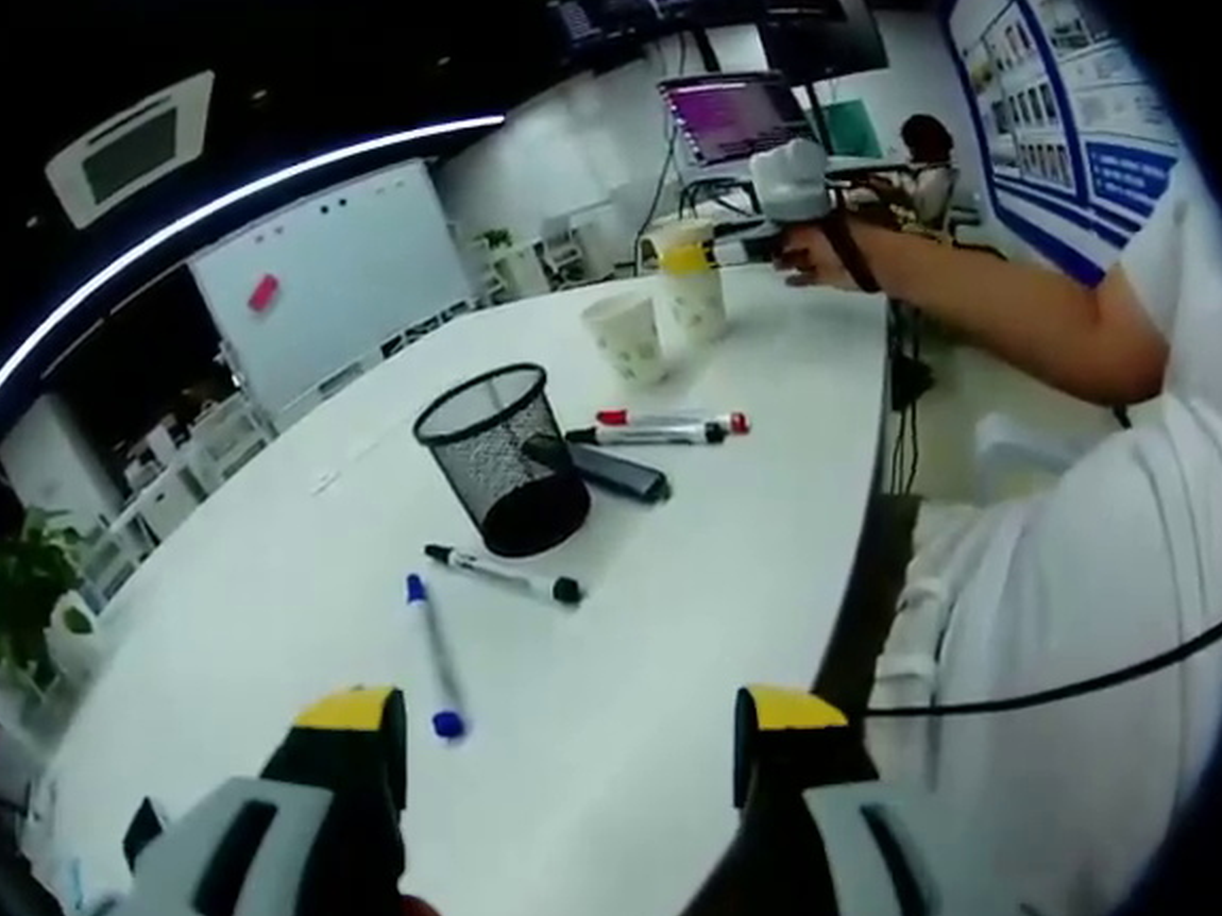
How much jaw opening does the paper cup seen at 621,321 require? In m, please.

0.058

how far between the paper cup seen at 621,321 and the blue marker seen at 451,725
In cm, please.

33.8

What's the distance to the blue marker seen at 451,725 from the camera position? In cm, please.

18.8

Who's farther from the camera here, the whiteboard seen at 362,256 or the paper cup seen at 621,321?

whiteboard

